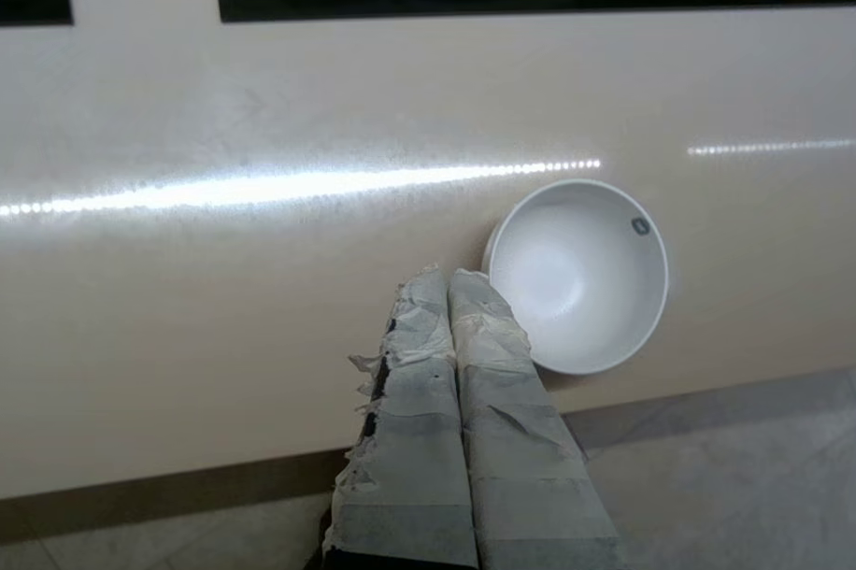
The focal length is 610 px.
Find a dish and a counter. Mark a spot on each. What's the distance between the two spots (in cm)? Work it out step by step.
Dish: pixel (577, 273), depth ≈ 40.8 cm
Counter: pixel (76, 311), depth ≈ 36.7 cm
Difference in the image plane ≈ 31.6 cm
Depth difference = 40.8 - 36.7 = 4.1 cm
Distance = √(difference in the image plane² + depth difference²) = √(31.6² + 4.1²) = 31.9 cm
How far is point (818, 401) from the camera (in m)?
1.585
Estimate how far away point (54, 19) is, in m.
0.360
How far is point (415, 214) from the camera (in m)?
0.405
